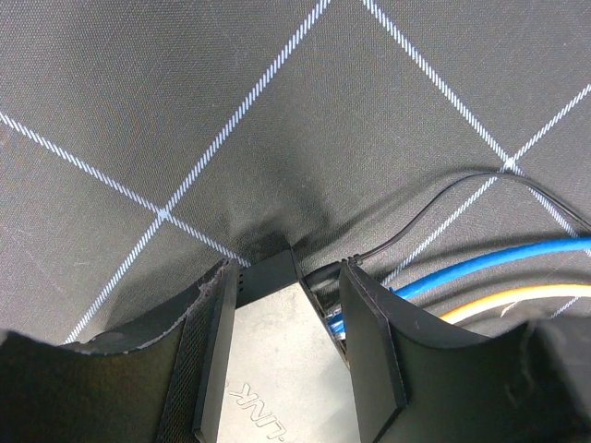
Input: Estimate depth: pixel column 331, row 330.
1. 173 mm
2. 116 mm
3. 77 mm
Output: 1
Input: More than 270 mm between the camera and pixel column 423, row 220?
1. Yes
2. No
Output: 2
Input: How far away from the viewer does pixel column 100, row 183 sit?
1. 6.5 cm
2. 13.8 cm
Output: 2
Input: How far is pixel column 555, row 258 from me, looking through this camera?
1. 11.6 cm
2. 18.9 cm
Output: 2
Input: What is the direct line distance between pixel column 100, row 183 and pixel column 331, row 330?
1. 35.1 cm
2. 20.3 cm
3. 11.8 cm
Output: 3
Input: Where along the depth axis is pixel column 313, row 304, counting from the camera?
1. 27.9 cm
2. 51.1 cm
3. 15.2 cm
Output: 3
